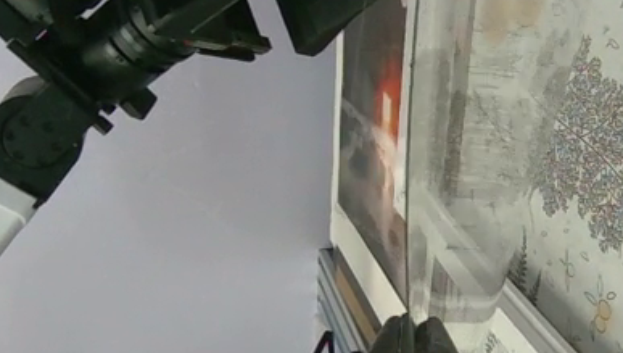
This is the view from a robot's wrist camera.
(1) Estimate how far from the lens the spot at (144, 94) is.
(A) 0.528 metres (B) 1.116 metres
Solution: (A)
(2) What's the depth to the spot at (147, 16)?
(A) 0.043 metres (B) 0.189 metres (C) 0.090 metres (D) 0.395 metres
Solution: (D)
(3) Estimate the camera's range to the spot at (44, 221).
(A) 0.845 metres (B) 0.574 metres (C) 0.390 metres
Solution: (A)
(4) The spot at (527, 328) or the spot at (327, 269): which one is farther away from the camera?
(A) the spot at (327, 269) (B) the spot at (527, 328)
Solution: (A)
